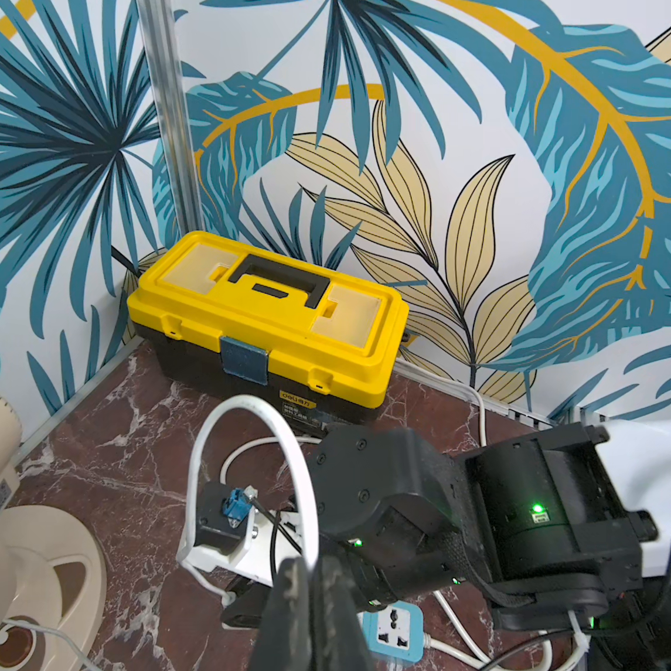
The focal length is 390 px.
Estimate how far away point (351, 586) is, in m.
0.25
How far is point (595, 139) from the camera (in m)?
0.43
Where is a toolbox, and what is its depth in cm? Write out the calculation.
Position in the image: (267, 326)
Endpoints: (130, 295), (390, 373)
Apparent span = √((390 − 130)² + (373 − 295)²) = 271 px
Physical span ≈ 35.2 cm
Distance from the camera = focal length × physical span ÷ apparent span = 390 × 35.2 ÷ 271 = 50.7 cm
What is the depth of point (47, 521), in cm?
46.8
